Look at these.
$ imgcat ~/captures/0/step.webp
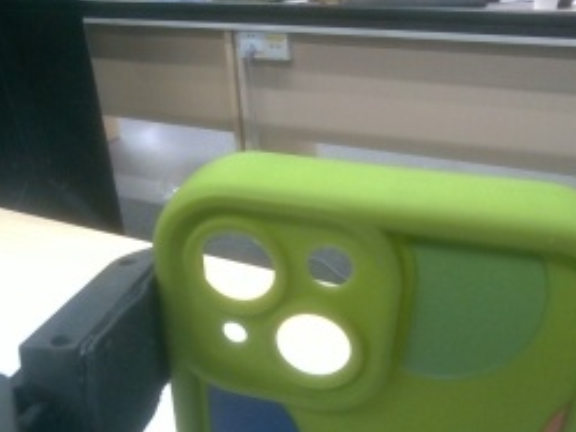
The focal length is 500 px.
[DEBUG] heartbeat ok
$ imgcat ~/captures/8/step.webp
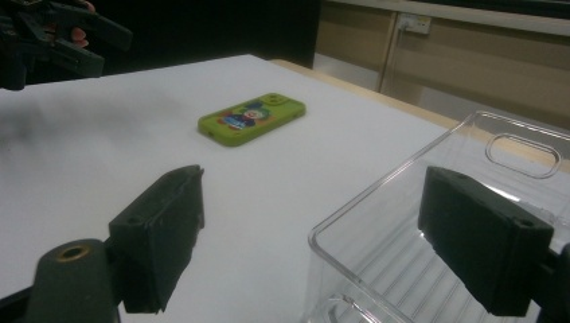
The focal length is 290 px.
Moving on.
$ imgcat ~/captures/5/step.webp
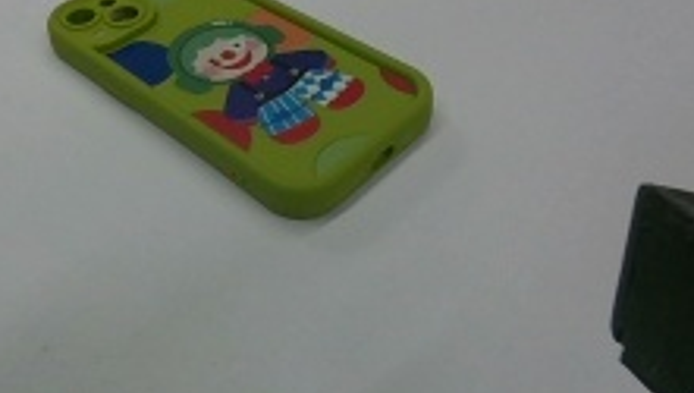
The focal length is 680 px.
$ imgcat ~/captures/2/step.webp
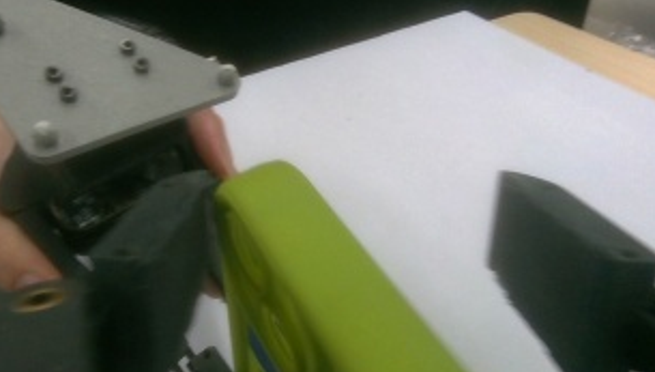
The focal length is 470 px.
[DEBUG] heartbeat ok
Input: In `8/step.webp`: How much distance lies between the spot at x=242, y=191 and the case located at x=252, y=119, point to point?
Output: about 0.14 meters
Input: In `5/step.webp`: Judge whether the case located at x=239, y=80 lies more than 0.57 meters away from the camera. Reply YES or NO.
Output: NO
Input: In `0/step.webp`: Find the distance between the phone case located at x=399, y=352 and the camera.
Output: about 0.08 meters
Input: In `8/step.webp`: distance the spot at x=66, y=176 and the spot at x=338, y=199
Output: about 0.27 meters
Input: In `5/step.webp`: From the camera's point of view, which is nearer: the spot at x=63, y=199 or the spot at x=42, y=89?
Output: the spot at x=63, y=199
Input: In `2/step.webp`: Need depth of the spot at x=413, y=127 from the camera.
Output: about 0.41 meters
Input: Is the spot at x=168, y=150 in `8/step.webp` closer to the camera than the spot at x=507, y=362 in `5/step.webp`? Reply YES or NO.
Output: NO
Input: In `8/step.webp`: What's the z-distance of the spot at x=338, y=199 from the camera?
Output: about 0.28 meters
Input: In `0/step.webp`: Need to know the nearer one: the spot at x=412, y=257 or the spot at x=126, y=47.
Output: the spot at x=412, y=257
